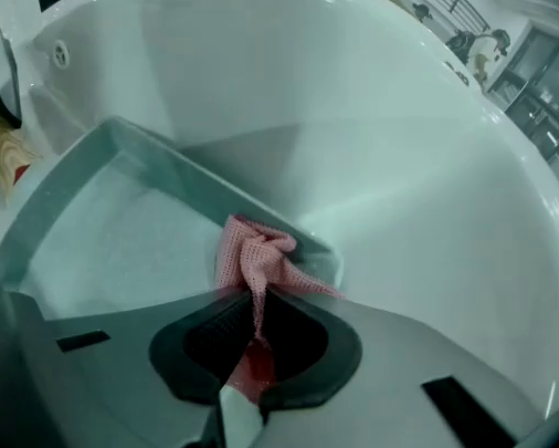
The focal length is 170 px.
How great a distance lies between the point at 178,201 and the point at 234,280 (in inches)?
2.79

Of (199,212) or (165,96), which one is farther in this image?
(199,212)

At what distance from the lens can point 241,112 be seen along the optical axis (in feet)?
0.238

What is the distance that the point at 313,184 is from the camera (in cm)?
10.3

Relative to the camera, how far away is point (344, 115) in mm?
64

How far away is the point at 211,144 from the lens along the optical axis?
0.092 m

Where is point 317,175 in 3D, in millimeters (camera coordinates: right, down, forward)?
(23, -29, 97)

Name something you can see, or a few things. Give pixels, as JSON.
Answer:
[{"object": "grey-green rectangular pan", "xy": [98, 236]}, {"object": "pink mesh scrubber", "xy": [259, 252]}]

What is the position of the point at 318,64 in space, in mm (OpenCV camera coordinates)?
(17, -62, 48)

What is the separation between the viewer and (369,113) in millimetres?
60

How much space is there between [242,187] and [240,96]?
6.3 centimetres

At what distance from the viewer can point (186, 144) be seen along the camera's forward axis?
0.094m

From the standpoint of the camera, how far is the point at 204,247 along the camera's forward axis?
113mm

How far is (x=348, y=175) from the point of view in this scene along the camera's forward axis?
0.091m

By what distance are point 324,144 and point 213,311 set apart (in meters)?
0.097

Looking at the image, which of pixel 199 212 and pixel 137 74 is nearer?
pixel 137 74

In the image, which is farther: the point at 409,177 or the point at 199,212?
the point at 199,212

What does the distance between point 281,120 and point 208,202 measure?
0.265 ft
